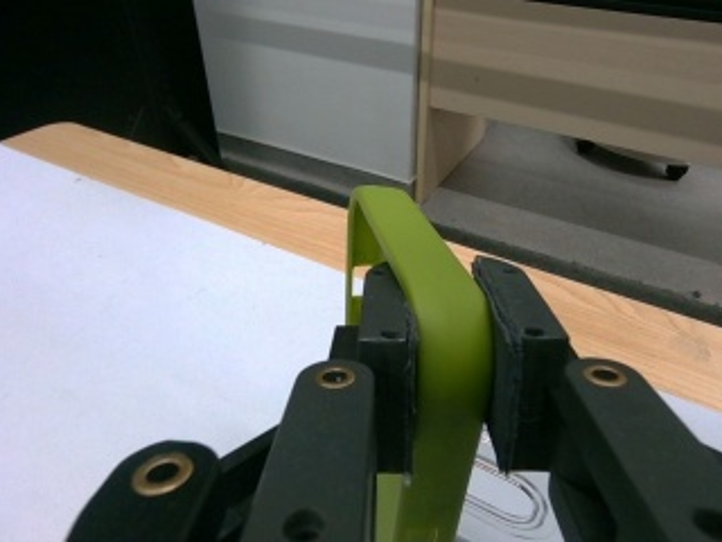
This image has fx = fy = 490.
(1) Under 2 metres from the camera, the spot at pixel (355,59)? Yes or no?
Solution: Yes.
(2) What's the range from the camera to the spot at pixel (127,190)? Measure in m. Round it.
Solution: 0.48 metres.
